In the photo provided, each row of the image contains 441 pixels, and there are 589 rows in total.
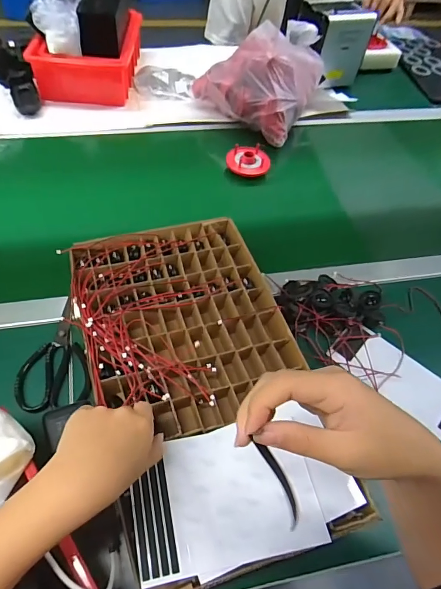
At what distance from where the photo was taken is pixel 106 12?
0.772 meters

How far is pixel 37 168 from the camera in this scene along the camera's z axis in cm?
88.7

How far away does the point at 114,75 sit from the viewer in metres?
0.803

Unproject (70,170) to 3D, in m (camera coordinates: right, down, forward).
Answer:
(-0.369, -0.301, 0.924)

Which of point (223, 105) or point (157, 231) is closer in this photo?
point (157, 231)

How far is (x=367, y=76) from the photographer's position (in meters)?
1.091

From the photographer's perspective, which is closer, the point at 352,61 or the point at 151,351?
the point at 151,351

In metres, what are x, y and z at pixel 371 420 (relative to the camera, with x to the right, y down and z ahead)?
(0.086, 0.073, 0.217)

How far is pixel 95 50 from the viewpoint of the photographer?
80.7 cm

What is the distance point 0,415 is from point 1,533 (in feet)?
0.383

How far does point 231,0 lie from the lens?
108.7cm

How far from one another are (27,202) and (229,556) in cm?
87.4

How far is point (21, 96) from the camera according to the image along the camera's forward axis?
0.828 metres

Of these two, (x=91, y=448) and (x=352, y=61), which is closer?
(x=91, y=448)

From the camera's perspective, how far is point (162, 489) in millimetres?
360

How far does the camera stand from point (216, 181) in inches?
37.64

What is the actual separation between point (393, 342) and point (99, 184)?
2.538 feet

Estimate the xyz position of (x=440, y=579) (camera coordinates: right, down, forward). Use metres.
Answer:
(0.176, 0.229, 0.295)

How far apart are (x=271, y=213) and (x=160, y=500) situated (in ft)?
2.173

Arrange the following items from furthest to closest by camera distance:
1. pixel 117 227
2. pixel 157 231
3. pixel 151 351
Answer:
pixel 117 227 > pixel 157 231 > pixel 151 351

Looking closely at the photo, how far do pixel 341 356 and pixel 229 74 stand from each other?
1.964 feet

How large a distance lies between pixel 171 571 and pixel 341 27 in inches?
40.77

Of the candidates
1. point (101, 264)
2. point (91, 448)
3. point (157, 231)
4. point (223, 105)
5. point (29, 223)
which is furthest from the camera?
point (29, 223)
